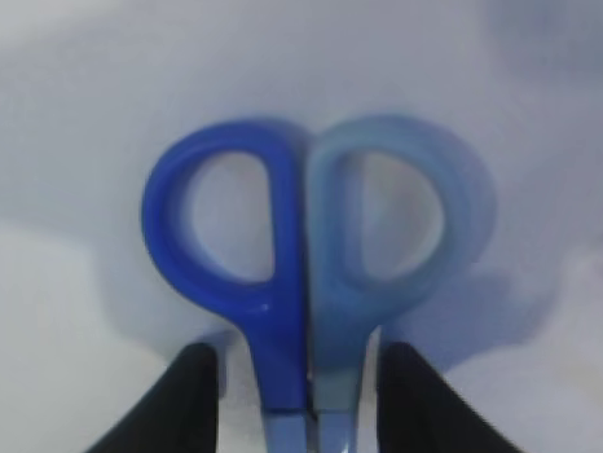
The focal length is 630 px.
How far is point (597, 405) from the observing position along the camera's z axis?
0.13 metres

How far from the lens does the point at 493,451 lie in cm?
8.3

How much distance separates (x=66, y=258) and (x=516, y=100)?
8.0cm

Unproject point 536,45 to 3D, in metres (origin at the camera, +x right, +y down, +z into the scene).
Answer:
(0.035, -0.027, 0.096)

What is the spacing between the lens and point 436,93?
0.10 metres

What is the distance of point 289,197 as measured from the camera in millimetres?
100

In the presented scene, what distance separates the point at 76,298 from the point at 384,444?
61mm

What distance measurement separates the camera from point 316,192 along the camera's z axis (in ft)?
0.33

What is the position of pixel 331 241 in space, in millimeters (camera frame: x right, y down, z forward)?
(5, 2, 105)

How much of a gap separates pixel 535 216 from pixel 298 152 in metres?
0.04

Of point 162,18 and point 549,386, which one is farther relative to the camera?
point 549,386

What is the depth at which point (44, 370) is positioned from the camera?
123 mm

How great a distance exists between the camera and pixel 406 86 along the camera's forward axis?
9.8 cm

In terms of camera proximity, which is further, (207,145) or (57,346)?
(57,346)

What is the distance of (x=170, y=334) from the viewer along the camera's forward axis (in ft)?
0.39

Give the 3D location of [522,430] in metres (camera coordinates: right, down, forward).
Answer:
(0.044, 0.041, 0.130)

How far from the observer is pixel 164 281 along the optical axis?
0.11 metres

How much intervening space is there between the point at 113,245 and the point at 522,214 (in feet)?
0.23

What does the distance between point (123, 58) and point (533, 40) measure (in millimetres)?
62
